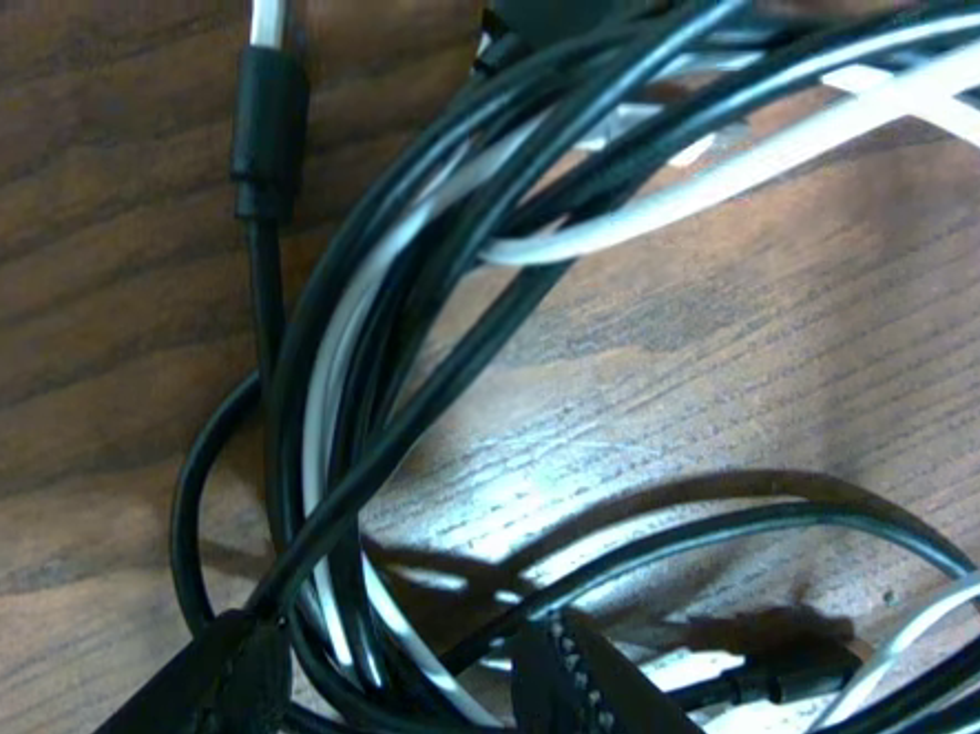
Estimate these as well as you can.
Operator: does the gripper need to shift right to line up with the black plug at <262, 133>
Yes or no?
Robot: no
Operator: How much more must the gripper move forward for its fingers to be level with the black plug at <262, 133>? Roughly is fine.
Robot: 4 cm
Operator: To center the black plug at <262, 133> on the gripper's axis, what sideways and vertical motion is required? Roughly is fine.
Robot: 2 cm left, 6 cm up
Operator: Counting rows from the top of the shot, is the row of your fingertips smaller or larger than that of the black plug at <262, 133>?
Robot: larger
